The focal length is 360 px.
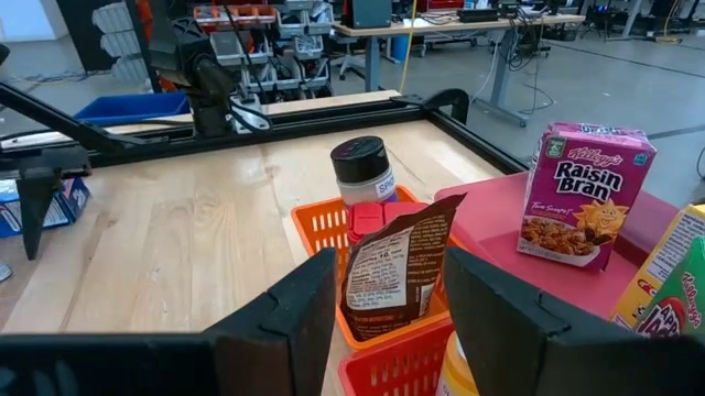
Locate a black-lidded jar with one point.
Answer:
(361, 166)

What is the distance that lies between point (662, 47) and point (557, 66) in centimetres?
214.3

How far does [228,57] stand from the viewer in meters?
1.945

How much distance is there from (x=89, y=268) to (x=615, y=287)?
0.478m

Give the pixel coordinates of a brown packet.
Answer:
[393, 264]

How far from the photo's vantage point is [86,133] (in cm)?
47.7

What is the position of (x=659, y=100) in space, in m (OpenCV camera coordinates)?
(2.748, -0.889, 3.164)

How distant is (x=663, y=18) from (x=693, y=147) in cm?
398.9

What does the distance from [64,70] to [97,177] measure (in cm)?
411.8

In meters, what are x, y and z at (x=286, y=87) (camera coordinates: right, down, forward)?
(-0.396, -0.663, 2.104)

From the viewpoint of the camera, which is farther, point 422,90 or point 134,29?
point 422,90

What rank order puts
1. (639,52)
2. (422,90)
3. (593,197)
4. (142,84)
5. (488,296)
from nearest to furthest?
1. (488,296)
2. (593,197)
3. (142,84)
4. (422,90)
5. (639,52)

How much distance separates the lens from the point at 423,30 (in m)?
2.133

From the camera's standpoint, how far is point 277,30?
79.13 inches

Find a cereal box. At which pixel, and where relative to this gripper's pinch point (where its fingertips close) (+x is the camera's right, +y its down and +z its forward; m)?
(582, 193), offset (0.177, -0.024, 0.180)

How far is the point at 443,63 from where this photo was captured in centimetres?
418.8

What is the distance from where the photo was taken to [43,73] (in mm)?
3397

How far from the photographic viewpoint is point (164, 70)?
0.485 metres

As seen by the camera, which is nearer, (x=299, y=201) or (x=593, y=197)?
(x=593, y=197)

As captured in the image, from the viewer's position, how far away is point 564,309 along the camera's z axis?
66 millimetres
